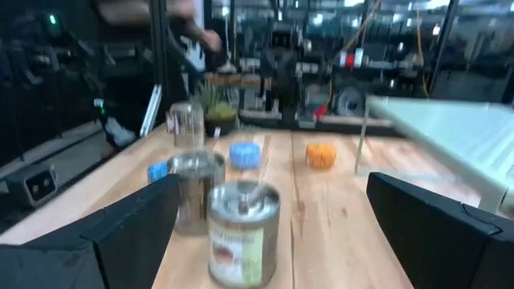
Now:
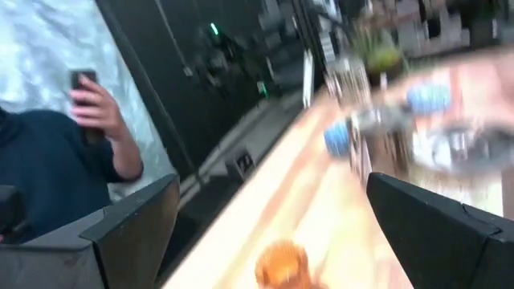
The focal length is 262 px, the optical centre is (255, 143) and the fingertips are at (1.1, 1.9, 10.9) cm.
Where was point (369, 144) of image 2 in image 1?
[181, 185]
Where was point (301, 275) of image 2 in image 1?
out of view
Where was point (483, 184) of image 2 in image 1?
[251, 233]
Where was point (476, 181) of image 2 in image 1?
[247, 230]
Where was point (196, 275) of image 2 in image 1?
out of view
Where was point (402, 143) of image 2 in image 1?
[209, 190]
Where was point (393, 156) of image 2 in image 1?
[200, 200]
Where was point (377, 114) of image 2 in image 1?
[196, 160]
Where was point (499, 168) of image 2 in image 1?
[264, 222]
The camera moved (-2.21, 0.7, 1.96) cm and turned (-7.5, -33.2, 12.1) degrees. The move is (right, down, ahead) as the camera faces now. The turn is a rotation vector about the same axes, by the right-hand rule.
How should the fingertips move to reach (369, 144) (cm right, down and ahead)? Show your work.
Match in image 1: (181, 185)
Lens distortion: small
Corrected for the turn = (181, 185) rotated by (7.5, 33.2, -12.1) degrees = (343, 148)
Disparity in x = 343 - 369 = -26 px
Pixels from centre = 343 - 255 = 88 px
Depth = (focal length * move right - pixels from centre * move ahead) / disparity = (262 * (-2.21) - 88 * 1.96) / (-26) = (-579.02 - 172.48) / (-26) = -751.5 / (-26) = 28.9 cm
Right of the camera = (x - centre x) * depth / focal length = (369 - 255) * 28.9 / 262 = 12.6 cm
Down from the camera = (y - centre y) * depth / focal length = (144 - 143) * 28.9 / 262 = 0.1 cm
From the fingertips = (right, down, depth) - fingertips = (12.6, 0.1, 28.9) - (1.1, 1.9, 10.9) = (11.5, -1.8, 18.0) cm
Between the fingers? no
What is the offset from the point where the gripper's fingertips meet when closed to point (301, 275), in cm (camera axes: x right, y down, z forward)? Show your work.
Match in image 1: out of view, so can't triangulate
Estimated depth ≈ 18.8 cm
Right of the camera = (x - centre x) * depth / focal length = (301 - 255) * 18.8 / 262 = 3.3 cm
Down from the camera = (y - centre y) * depth / focal length = (275 - 143) * 18.8 / 262 = 9.5 cm
From the fingertips = (right, down, depth) - fingertips = (3.3, 9.5, 18.8) - (1.1, 1.9, 10.9) = (2.2, 7.6, 7.9) cm
Between the fingers? no
